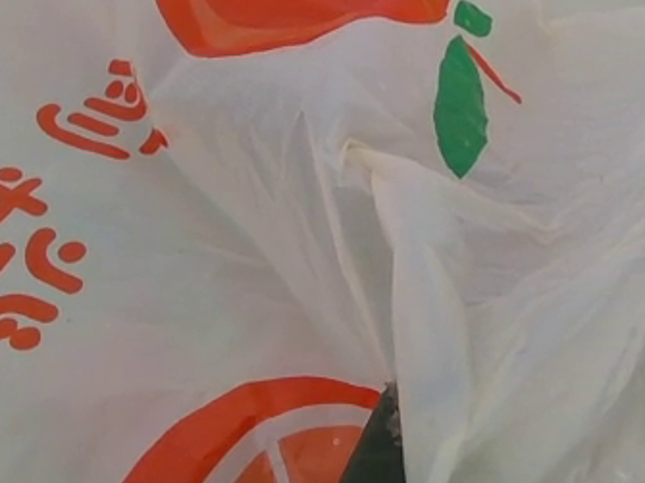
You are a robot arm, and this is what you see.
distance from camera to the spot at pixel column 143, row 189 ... 9.1 inches
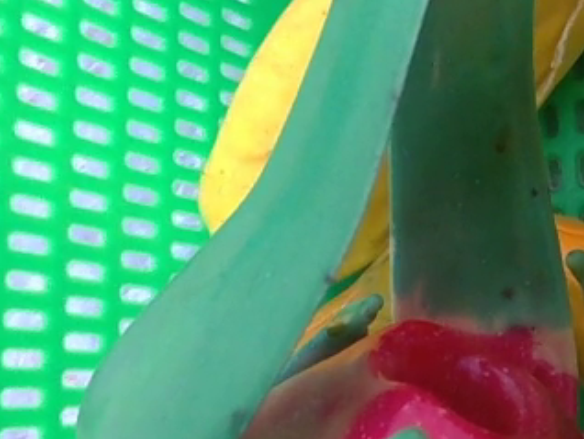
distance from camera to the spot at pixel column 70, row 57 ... 6.1 inches
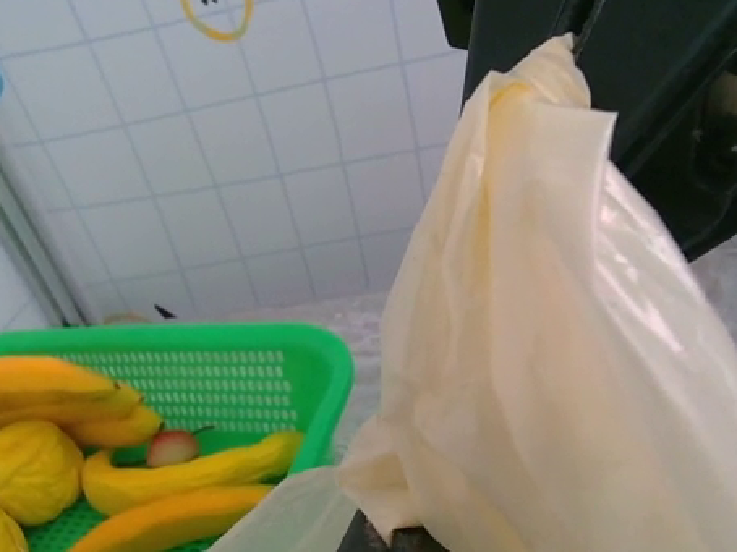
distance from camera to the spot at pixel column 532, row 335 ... 3.0 inches
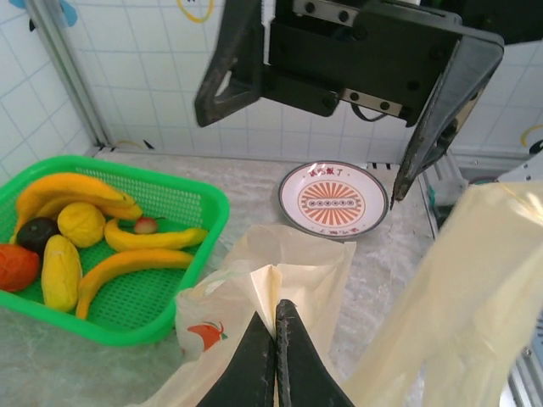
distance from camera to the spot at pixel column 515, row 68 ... 23.8 inches
